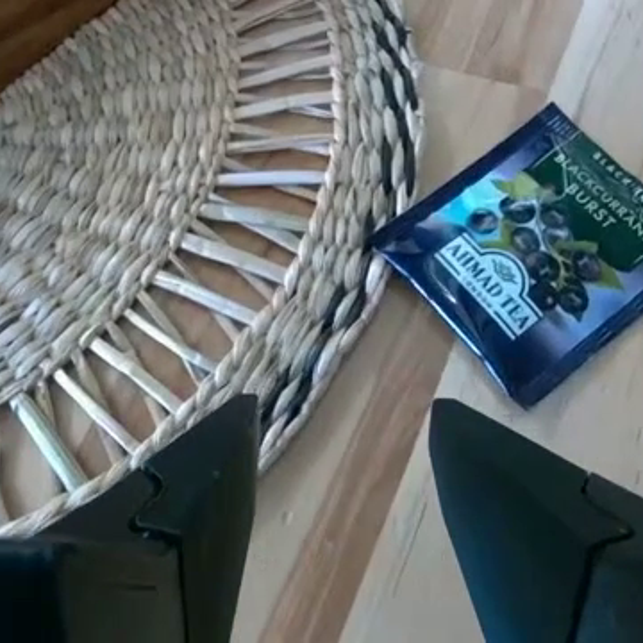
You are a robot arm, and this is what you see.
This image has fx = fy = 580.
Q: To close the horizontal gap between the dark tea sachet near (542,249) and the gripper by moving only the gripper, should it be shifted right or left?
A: right
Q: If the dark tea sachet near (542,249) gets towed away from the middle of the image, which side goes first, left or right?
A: right
